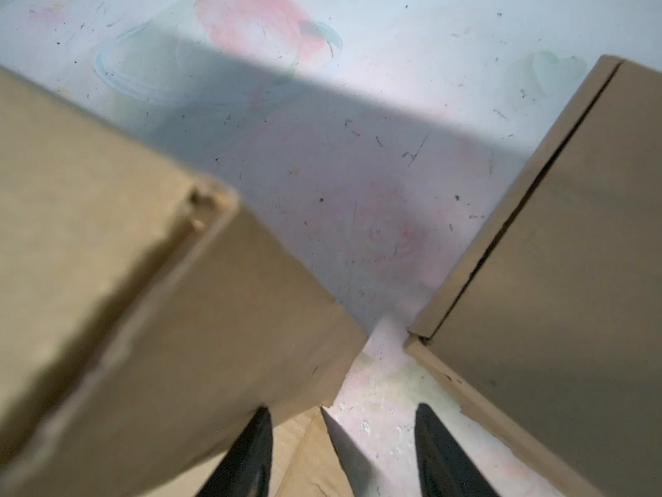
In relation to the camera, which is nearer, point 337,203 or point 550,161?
point 550,161

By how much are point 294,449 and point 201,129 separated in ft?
0.83

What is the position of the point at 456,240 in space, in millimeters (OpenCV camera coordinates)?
(83, -4, 183)

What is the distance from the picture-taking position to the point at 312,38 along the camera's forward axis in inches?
10.19

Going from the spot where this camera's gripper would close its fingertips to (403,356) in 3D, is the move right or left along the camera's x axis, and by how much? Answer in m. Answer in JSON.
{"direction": "right", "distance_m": 0.043}

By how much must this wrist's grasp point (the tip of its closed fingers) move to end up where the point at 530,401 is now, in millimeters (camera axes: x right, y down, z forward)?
(79, 3, 16)

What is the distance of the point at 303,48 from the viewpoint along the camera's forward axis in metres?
0.26

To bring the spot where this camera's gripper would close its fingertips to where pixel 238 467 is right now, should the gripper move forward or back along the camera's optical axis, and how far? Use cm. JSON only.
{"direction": "back", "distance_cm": 2.5}

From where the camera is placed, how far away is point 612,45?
19.6cm

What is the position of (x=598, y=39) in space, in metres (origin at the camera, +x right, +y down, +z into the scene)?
(0.190, -0.139, 0.200)

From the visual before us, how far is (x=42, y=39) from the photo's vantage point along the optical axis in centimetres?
35.5

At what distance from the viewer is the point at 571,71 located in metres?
0.20

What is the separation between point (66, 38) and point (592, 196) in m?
0.52

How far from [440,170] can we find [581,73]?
11.6 centimetres

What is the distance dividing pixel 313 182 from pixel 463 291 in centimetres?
13.5

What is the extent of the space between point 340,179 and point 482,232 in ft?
0.37

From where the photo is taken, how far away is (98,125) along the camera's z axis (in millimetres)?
48

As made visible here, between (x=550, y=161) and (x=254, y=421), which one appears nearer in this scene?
(x=254, y=421)

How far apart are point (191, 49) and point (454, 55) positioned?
249 millimetres

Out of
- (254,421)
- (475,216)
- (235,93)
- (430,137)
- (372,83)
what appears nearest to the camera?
(254,421)

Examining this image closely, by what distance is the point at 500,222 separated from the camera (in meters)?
0.13

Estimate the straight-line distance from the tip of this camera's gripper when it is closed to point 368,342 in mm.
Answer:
89

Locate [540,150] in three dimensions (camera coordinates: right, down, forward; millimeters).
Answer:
(101, -44, 134)

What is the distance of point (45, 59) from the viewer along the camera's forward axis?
34.3 centimetres

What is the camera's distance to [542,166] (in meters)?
0.13

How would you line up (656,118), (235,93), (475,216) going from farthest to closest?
(235,93), (475,216), (656,118)
